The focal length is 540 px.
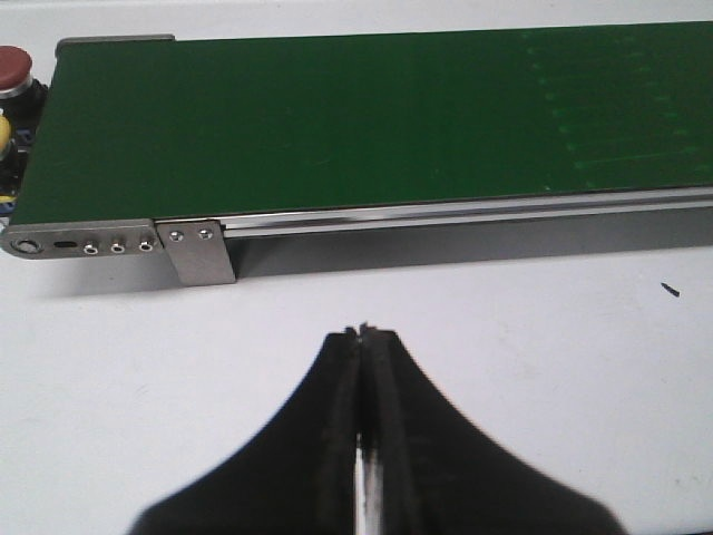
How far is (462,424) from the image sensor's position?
80mm

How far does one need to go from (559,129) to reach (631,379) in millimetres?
157

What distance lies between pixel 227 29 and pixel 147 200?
0.826 feet

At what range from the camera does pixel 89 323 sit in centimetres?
33.6

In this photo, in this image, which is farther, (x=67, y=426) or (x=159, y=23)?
(x=159, y=23)

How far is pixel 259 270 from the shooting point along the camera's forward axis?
362 mm

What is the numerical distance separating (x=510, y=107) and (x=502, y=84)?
0.071 feet

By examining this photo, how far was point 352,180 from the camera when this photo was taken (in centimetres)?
31.6

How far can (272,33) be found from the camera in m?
0.491

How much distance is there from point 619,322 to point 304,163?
0.223 meters

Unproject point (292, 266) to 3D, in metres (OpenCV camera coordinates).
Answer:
(-0.043, 0.016, 0.364)

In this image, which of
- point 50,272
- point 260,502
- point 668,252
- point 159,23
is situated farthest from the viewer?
point 159,23

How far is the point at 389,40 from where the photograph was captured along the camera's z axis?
0.383m

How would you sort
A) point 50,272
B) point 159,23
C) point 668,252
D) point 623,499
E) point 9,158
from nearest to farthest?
point 623,499
point 9,158
point 50,272
point 668,252
point 159,23

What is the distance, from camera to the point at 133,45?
1.218 feet

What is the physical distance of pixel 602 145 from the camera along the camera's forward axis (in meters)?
0.335

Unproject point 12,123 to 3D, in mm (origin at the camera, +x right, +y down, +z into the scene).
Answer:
(-234, -81, 373)

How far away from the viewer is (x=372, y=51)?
1.235ft

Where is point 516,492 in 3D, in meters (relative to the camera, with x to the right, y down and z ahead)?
(0.018, 0.028, 0.063)

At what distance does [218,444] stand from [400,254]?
16.4 centimetres

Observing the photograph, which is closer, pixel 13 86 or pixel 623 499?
pixel 623 499

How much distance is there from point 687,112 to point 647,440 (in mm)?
205

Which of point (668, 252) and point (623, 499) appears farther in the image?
point (668, 252)
